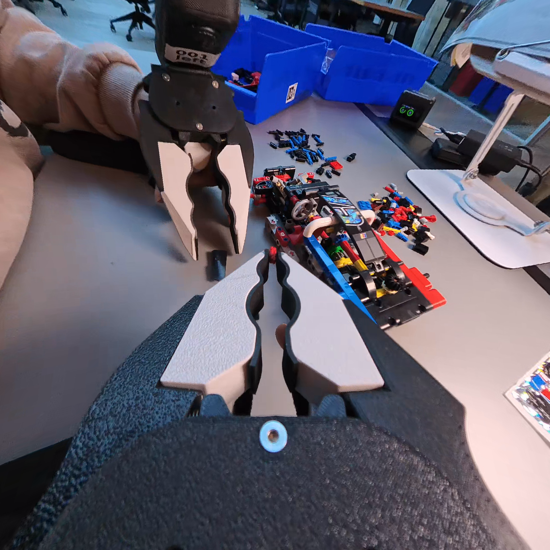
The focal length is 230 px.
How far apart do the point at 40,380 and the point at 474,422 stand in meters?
0.32

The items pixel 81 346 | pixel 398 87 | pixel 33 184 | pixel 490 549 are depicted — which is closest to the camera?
pixel 490 549

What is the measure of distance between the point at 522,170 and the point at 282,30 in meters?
3.07

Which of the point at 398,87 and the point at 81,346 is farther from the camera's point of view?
the point at 398,87

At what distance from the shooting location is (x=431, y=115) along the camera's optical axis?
2922mm

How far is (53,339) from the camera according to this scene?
0.557 ft

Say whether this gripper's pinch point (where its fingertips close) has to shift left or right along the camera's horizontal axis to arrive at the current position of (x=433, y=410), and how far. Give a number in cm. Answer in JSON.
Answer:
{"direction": "right", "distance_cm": 4.0}

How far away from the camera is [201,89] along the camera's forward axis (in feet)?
0.66

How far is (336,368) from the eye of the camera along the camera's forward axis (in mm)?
68

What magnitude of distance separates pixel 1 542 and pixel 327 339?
0.17 meters

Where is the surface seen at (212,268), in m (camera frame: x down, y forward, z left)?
(-0.006, 0.229, 0.062)

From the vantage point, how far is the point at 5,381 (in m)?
0.15

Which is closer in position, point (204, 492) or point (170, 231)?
point (204, 492)

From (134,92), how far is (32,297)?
0.22 metres

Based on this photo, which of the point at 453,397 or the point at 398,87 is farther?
the point at 398,87

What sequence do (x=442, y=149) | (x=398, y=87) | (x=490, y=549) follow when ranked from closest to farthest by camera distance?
(x=490, y=549) → (x=442, y=149) → (x=398, y=87)

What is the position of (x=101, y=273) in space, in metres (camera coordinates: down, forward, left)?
(-0.001, 0.207, 0.156)

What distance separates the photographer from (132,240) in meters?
0.23

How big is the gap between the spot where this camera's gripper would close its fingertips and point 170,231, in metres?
0.15

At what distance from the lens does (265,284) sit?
0.23m

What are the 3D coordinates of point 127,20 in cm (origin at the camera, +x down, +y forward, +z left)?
(-313.3, 284.0, 181.1)

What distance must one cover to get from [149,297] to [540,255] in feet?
1.64

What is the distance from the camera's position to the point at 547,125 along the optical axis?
2693mm

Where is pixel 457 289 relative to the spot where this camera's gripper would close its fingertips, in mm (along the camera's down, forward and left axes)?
(31, 112, -209)

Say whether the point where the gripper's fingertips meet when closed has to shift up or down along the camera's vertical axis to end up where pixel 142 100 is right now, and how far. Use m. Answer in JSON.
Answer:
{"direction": "up", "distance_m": 0.127}

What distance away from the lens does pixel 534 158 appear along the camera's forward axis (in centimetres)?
256.3

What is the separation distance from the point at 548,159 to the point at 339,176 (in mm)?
3868
